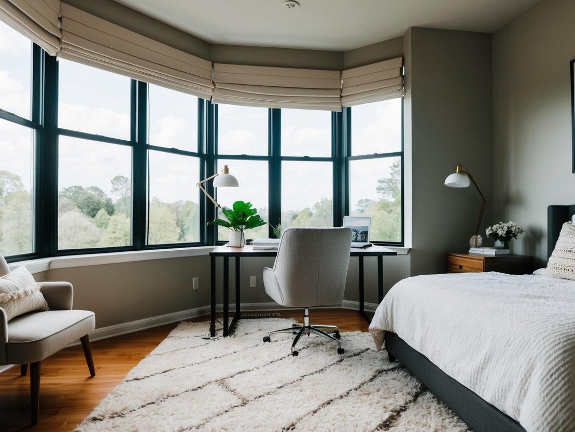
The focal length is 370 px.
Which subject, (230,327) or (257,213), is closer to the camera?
(230,327)

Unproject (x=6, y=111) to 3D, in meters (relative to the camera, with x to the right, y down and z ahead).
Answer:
(-1.83, -0.68, 2.39)

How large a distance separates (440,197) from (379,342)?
1742mm

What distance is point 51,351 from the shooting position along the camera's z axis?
68.9 inches

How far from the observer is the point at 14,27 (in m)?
2.27

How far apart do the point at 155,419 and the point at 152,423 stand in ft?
0.13

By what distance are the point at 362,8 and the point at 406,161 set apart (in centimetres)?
140

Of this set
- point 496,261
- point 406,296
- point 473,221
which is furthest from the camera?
point 473,221

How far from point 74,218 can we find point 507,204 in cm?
374

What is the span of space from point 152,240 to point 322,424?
2324mm

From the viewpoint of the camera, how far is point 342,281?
2.63 meters

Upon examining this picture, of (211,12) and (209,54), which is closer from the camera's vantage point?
(211,12)

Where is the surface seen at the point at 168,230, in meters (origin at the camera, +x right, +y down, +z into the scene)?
(-1.14, 0.14, 3.52)

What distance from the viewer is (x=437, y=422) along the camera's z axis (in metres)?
1.69

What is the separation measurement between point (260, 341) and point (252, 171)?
1.83m

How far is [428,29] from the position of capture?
350cm

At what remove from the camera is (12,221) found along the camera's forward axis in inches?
96.9

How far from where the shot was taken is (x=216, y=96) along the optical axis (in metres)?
3.67

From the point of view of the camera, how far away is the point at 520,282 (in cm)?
209

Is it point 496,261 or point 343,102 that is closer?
point 496,261

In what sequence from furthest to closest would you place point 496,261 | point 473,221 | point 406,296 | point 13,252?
1. point 473,221
2. point 496,261
3. point 13,252
4. point 406,296

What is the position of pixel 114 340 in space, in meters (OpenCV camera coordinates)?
(-1.36, 0.97, 2.89)

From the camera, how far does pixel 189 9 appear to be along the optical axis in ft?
10.2
